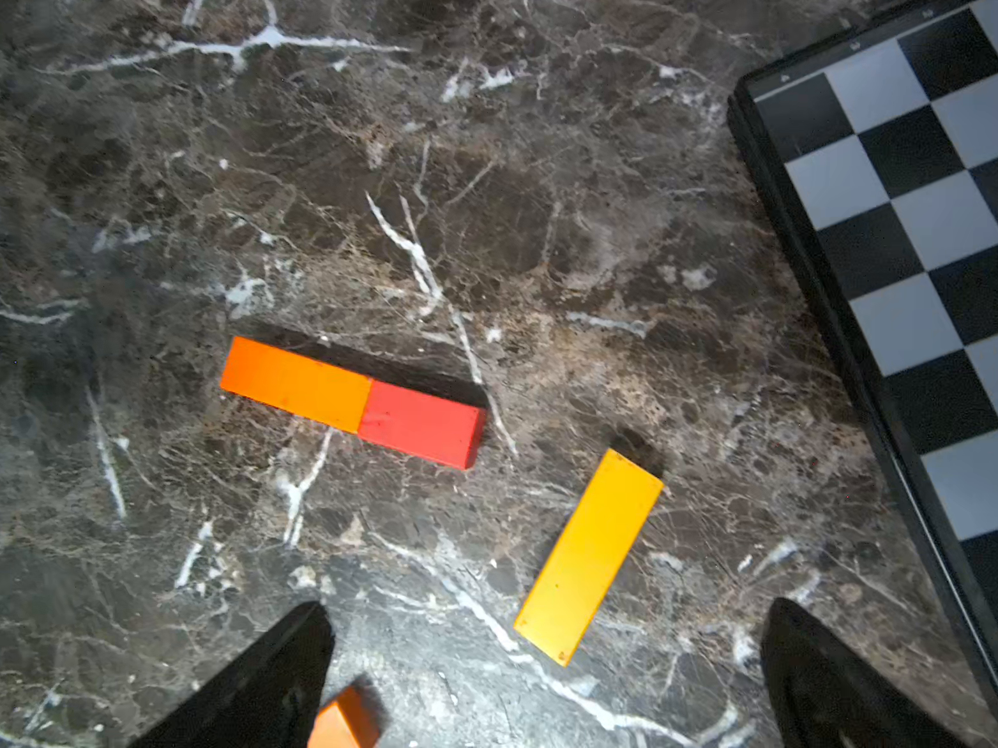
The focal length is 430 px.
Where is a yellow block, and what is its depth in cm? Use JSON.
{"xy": [587, 554], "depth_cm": 20.0}
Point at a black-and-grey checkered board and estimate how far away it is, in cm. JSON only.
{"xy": [992, 248], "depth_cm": 17.5}
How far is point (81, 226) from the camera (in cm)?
28.7
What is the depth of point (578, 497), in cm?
21.8
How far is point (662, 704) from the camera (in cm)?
20.1
